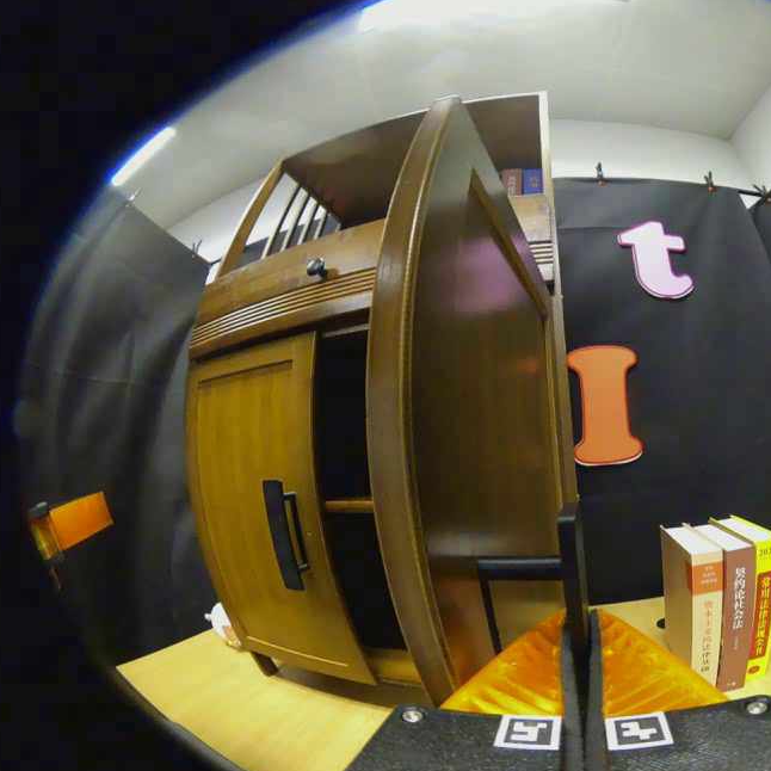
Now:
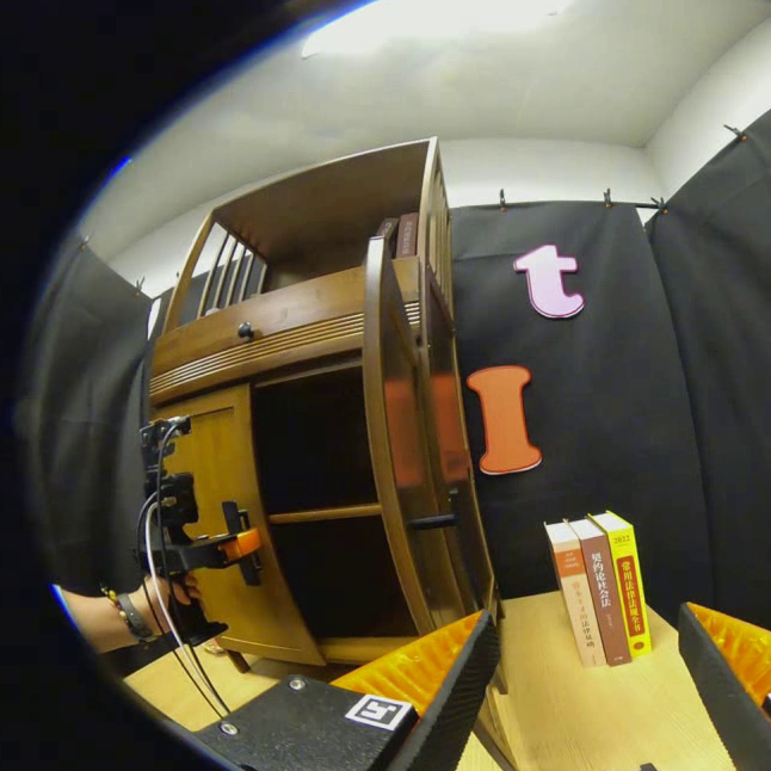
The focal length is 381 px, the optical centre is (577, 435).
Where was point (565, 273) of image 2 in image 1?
[672, 252]
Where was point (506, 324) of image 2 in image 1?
[610, 300]
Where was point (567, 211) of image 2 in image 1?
[668, 190]
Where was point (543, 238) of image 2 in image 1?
[647, 214]
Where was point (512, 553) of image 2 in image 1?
[606, 554]
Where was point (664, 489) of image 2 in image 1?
out of view
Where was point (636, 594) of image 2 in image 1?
[768, 614]
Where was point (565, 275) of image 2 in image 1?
[672, 254]
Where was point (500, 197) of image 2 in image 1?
[597, 171]
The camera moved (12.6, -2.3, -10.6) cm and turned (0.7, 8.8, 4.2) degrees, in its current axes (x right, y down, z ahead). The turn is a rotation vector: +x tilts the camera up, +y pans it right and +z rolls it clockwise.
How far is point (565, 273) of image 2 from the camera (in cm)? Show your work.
Match in image 1: (672, 252)
Lens distortion: too large to triangulate
Depth by eye ≈ 115.4 cm
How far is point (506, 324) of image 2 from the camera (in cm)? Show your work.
Match in image 1: (610, 300)
Lens distortion: too large to triangulate
Depth by eye ≈ 109.2 cm
